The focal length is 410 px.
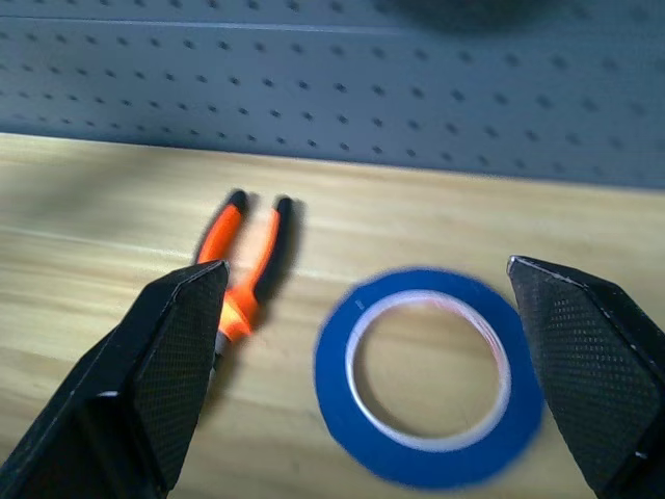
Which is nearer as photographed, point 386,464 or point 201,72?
point 386,464

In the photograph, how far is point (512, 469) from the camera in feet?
0.600

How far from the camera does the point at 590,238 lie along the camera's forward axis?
25.3 centimetres

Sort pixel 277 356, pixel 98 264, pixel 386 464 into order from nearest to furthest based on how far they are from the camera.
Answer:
pixel 386 464 → pixel 277 356 → pixel 98 264

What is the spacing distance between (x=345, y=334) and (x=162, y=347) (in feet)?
0.547

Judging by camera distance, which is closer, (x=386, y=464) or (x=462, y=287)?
(x=386, y=464)

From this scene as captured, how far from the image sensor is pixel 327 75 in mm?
260

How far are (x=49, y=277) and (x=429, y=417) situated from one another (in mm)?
258

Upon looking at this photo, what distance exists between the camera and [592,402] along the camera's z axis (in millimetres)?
71

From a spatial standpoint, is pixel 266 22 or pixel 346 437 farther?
pixel 266 22

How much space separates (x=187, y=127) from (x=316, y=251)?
0.154 m

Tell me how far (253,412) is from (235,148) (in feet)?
0.682

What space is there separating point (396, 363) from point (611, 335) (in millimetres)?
160

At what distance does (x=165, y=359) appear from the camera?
67 mm

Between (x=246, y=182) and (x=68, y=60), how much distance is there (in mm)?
157

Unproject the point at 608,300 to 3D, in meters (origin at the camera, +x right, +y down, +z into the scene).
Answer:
(0.050, 0.009, 0.071)

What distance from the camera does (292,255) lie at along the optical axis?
0.266 meters

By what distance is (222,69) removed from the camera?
274mm

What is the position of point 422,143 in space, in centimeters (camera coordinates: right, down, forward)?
(6.8, -7.4, 28.8)

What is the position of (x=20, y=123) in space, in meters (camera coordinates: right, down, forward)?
(-0.281, -0.117, 0.375)

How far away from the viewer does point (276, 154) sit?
32.9cm

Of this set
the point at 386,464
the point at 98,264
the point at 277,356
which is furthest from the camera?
the point at 98,264

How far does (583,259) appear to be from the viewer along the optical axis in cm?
24.5
